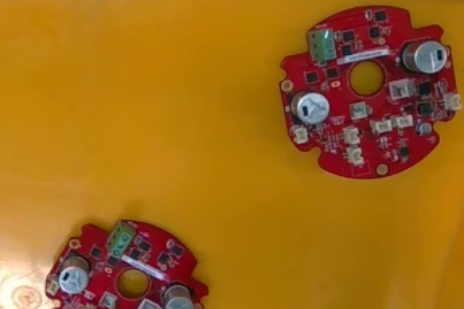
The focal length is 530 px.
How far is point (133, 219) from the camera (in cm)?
30.8
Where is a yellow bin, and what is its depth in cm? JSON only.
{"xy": [3, 74], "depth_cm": 28.2}
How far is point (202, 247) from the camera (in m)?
0.313
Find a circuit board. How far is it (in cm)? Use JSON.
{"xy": [318, 96], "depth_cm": 26.1}
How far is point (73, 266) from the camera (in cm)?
29.6
